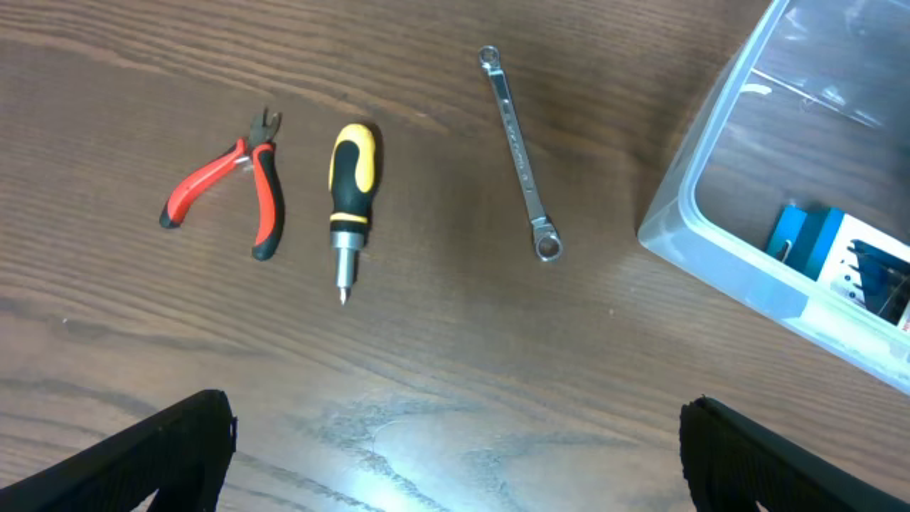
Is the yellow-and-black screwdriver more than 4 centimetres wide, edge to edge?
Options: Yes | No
No
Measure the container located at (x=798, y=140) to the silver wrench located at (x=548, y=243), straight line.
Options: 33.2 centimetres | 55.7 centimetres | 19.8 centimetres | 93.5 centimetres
19.8 centimetres
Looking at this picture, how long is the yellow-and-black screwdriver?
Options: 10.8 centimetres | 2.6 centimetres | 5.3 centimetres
10.8 centimetres
